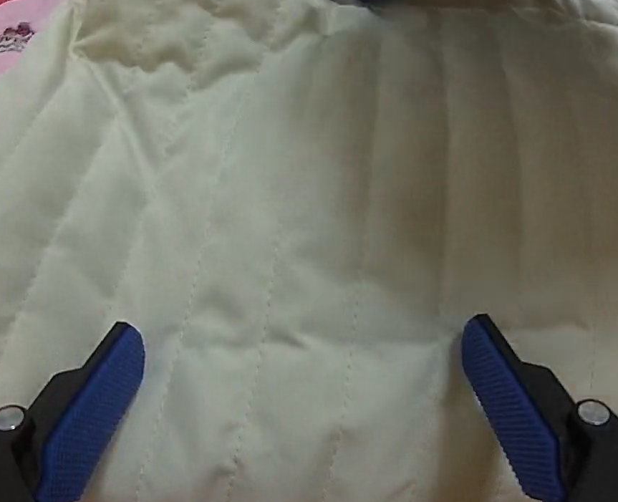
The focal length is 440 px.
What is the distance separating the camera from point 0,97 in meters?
0.132

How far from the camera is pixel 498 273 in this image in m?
0.122

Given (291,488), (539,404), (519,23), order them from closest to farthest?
(539,404)
(291,488)
(519,23)

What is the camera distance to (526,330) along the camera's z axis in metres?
0.114

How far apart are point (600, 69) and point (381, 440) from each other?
15.8 centimetres

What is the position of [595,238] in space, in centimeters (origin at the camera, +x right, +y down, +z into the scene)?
(9.1, -0.2, 12.0)

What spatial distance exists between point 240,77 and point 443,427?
0.138m

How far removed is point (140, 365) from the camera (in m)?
0.108

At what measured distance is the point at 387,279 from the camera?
0.126 m

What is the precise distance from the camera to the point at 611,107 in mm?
132

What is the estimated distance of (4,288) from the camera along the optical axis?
0.110m

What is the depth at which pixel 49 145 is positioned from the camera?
129 millimetres

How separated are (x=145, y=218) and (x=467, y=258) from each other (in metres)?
0.099

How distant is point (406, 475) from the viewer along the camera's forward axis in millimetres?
105

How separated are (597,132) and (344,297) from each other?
108mm

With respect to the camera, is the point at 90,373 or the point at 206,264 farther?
the point at 206,264

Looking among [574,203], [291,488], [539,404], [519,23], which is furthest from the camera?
[519,23]

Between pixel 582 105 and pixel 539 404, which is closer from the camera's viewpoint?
pixel 539 404

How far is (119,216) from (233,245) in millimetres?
38

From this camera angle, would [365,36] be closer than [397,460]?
No

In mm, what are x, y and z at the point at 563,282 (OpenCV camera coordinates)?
(77, 11, 117)

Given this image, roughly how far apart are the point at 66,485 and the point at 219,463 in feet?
0.145

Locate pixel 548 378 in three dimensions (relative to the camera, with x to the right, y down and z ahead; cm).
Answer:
(5.1, 2.8, 8.2)
